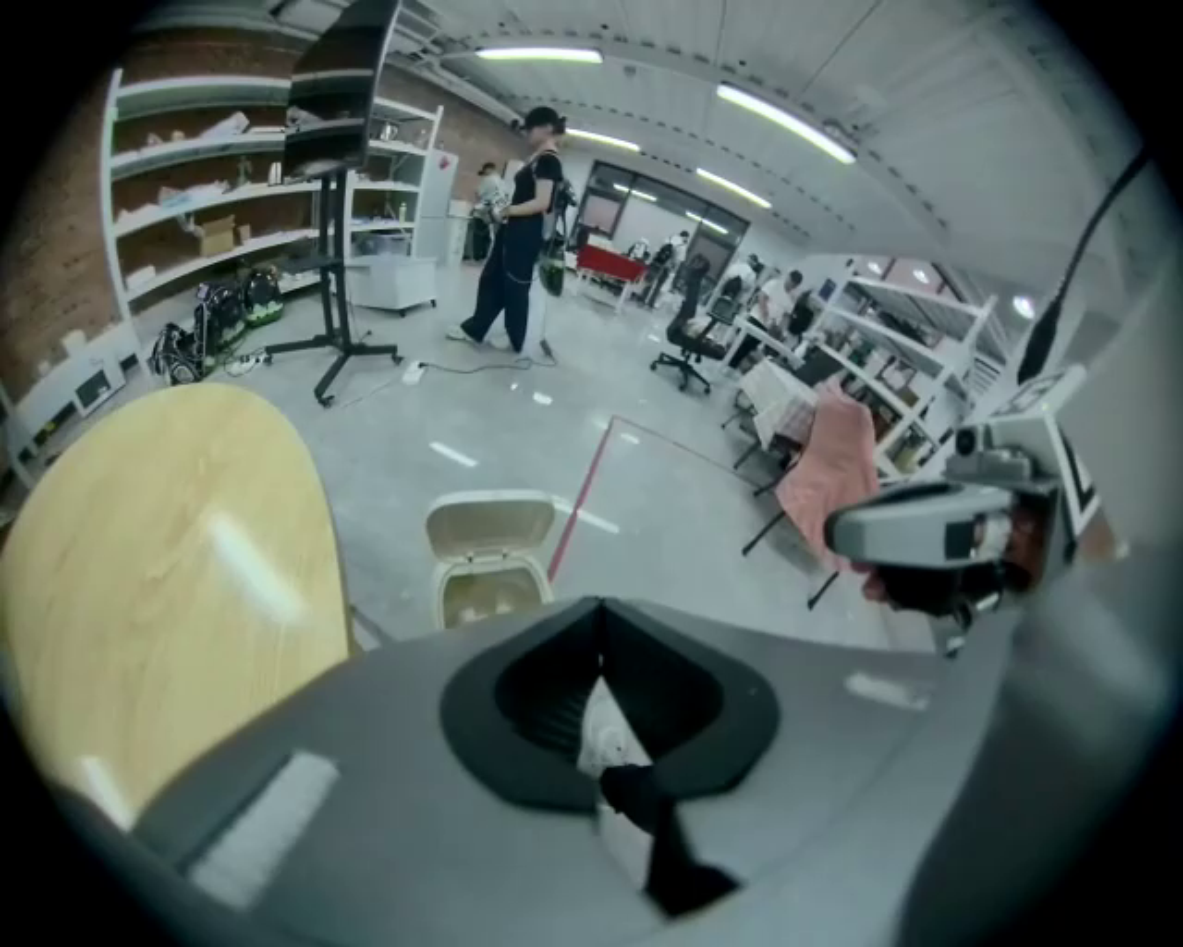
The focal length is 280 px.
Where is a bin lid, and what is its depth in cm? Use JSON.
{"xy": [466, 524], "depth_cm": 36.0}
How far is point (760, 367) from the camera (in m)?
1.874
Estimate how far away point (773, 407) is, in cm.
154.0
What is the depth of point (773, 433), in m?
1.536
